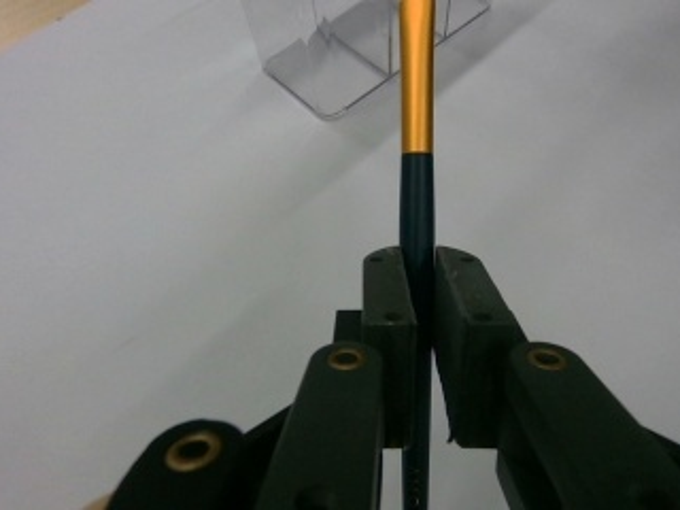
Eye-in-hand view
Q: Which is nearer in depth, the surface at x=313, y=83 or the thin brush at x=417, y=96?
A) the thin brush at x=417, y=96
B) the surface at x=313, y=83
A: A
Q: Which is nearer in depth, the surface at x=81, y=332 or the surface at x=109, y=79?
A) the surface at x=109, y=79
B) the surface at x=81, y=332
A: B
Q: Work out how far the surface at x=58, y=145 is from the camera's viewpoint.
A) 9.5 inches
B) 5.3 inches
A: A
Q: Tell me the distance between the camera and the surface at x=175, y=151.
A) 9.1 inches
B) 5.0 inches
A: A
Q: distance from camera to the surface at x=470, y=39?
A) 4.9 inches
B) 9.7 inches
C) 19.0 inches
D) 37.2 inches
A: B
Q: please estimate depth for the surface at x=287, y=103
A) 20.6 inches
B) 9.4 inches
A: B
Q: Find the real distance, not the image one, between the surface at x=287, y=103 and the thin brush at x=417, y=96.
A) 3.3 inches
B) 6.5 inches
A: B
